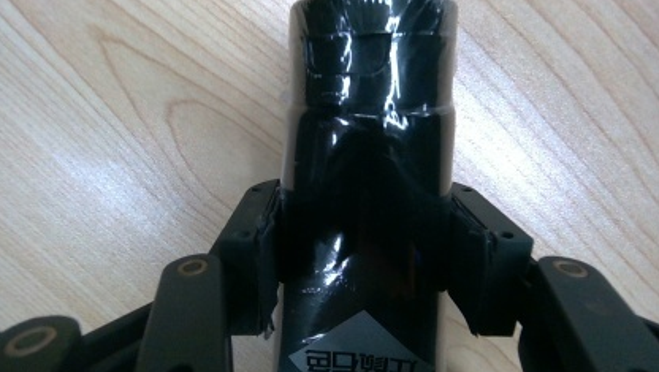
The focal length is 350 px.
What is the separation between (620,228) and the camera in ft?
0.35

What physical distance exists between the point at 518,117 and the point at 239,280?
0.09 metres

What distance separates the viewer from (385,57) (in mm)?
67

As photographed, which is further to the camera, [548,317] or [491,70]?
[491,70]

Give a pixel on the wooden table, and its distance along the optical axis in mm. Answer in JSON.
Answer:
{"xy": [113, 140], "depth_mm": 107}

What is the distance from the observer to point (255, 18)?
101 mm

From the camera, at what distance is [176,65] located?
0.10 m

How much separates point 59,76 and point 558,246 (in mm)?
165

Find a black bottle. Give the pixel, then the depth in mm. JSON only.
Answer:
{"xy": [366, 116], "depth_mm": 69}

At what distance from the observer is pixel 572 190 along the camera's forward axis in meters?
0.11

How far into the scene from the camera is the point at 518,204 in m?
0.11

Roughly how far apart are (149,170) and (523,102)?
0.12m

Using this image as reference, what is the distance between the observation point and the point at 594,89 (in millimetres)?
102

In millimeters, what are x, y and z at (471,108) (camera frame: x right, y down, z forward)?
(43, -23, 104)

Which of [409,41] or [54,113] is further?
[54,113]

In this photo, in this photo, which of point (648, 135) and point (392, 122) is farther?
point (648, 135)

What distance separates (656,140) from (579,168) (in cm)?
2.4

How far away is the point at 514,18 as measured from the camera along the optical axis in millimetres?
100

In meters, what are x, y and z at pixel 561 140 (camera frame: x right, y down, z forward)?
(0.071, -0.014, 0.105)
